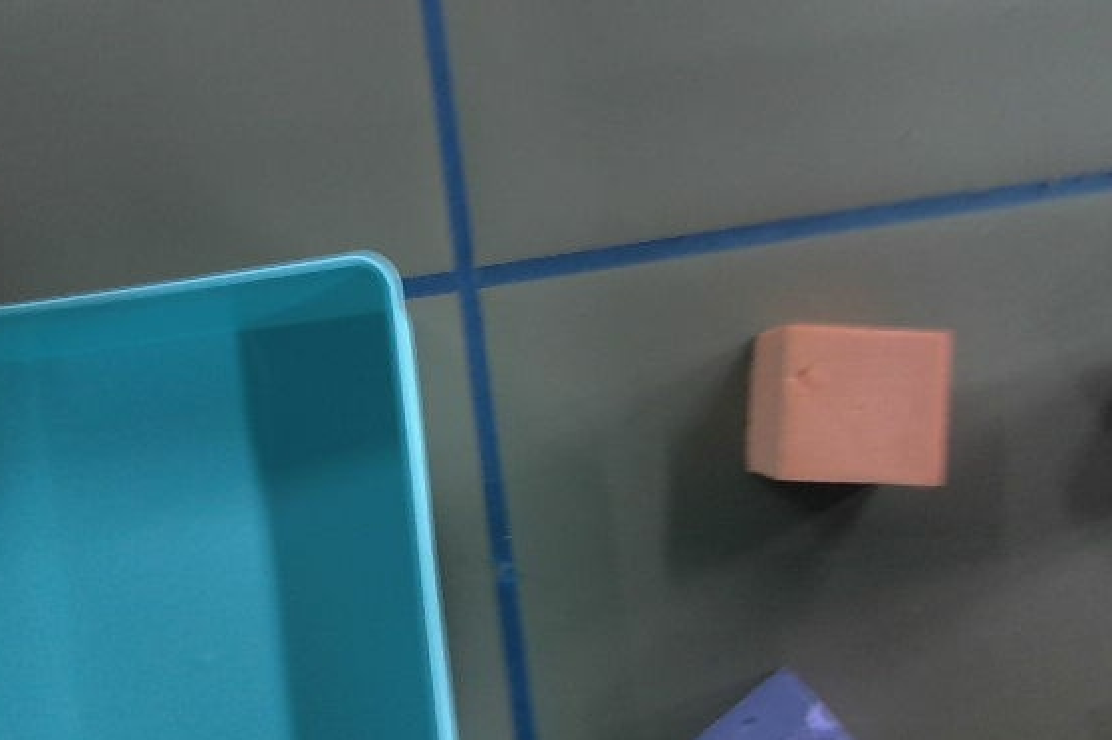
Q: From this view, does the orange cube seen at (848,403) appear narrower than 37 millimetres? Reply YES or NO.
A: NO
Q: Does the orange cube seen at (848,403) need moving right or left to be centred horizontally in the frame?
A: left
